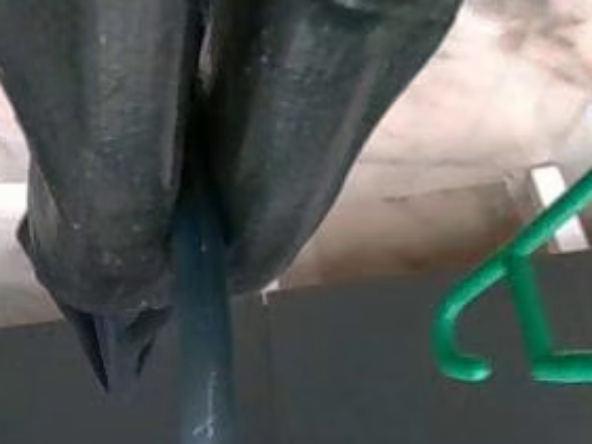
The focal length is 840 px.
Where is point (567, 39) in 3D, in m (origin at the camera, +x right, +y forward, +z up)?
(0.297, 1.037, 0.200)

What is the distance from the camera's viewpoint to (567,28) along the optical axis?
1.027 metres

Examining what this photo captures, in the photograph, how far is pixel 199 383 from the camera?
0.230 ft

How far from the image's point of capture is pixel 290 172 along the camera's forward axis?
69 mm

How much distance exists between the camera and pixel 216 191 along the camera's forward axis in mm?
75

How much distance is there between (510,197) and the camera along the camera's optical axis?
1.236 m

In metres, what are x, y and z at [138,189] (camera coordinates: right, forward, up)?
(-0.012, 0.067, 0.003)

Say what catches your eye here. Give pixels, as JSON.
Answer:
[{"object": "dark hanger", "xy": [191, 434]}]

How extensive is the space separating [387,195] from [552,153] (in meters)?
0.212

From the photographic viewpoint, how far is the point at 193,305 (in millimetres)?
71

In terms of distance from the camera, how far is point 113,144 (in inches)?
2.44

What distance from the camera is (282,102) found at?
0.064m
